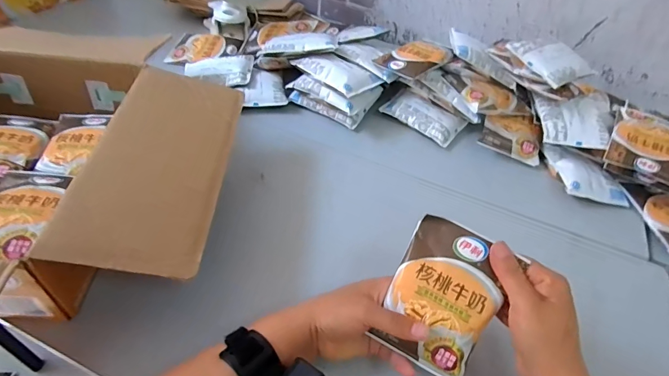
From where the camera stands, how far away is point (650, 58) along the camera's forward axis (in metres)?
0.735

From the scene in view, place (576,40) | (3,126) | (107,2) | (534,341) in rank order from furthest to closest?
(107,2), (576,40), (3,126), (534,341)

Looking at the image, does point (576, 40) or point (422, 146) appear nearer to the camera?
point (422, 146)

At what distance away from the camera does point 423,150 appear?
63.8 centimetres

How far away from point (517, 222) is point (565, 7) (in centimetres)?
44.7

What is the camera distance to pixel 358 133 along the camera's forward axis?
2.151 feet

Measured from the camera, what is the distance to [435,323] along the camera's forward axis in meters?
0.356

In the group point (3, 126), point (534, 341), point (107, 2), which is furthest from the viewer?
point (107, 2)

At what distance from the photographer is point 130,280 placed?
1.511ft

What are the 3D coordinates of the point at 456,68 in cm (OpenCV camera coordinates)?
(19.6, -19.0, 64.8)

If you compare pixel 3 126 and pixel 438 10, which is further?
pixel 438 10

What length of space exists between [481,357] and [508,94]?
40.7 centimetres

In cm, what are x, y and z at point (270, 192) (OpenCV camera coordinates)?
(-8.8, 0.7, 55.8)

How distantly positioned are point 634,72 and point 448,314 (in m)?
0.693

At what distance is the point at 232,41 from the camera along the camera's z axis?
788 millimetres

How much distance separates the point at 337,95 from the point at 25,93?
17.57 inches

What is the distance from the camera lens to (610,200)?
1.895 ft

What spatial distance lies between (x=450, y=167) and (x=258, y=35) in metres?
0.433

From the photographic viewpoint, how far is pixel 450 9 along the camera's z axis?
815 mm

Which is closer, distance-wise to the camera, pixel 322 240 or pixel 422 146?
pixel 322 240

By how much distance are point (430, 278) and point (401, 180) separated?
0.250 m

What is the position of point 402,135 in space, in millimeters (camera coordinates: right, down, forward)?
(110, -85, 657)

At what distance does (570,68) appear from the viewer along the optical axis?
0.598 metres
